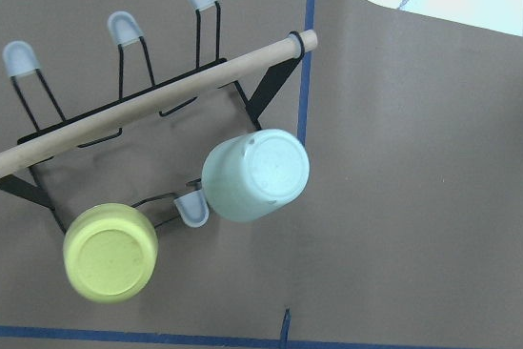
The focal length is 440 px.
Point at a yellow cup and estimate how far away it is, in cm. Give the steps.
Location: (110, 251)
Opposite edges: (63, 253), (157, 253)
Span in pixels = 157 − 63 = 94 px
True span ≈ 6.1 cm
Depth = focal length × true span ÷ span in pixels = 440 × 6.1 ÷ 94 = 28.6 cm
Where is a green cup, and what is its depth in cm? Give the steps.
Location: (255, 175)
Opposite edges: (239, 136), (270, 212)
Span in pixels = √((270 − 239)² + (212 − 136)²) = 82 px
True span ≈ 6.5 cm
Depth = focal length × true span ÷ span in pixels = 440 × 6.5 ÷ 82 = 34.9 cm
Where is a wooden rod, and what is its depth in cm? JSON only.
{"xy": [136, 107], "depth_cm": 29.2}
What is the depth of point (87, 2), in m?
0.47
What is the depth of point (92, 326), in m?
0.44
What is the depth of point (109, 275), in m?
0.30
